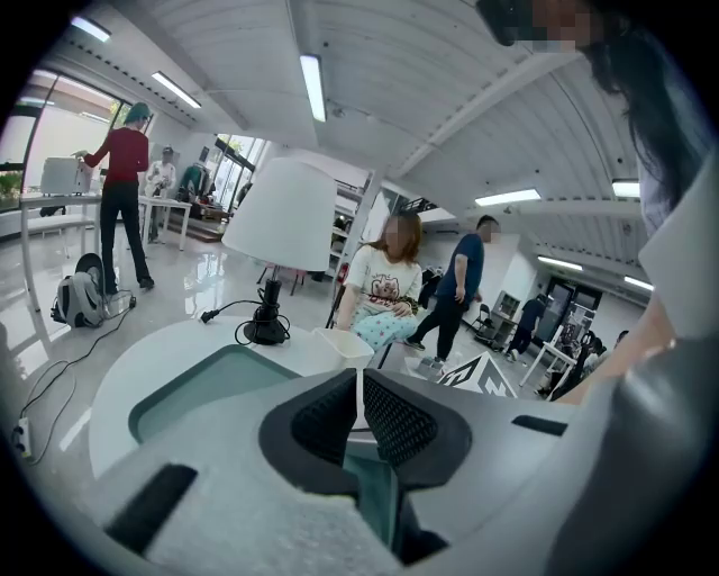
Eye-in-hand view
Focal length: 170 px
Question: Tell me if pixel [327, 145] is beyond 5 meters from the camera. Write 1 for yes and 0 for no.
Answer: 0

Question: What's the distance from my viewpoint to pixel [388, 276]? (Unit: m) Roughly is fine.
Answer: 0.9 meters

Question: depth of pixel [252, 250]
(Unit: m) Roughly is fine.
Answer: 0.2 meters

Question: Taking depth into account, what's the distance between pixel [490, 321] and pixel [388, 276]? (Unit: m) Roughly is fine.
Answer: 4.2 meters

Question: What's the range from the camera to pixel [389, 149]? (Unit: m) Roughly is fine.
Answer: 2.7 meters

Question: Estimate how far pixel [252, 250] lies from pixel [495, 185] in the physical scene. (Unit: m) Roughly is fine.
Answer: 3.7 meters

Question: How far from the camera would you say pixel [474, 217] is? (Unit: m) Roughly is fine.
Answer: 3.7 meters

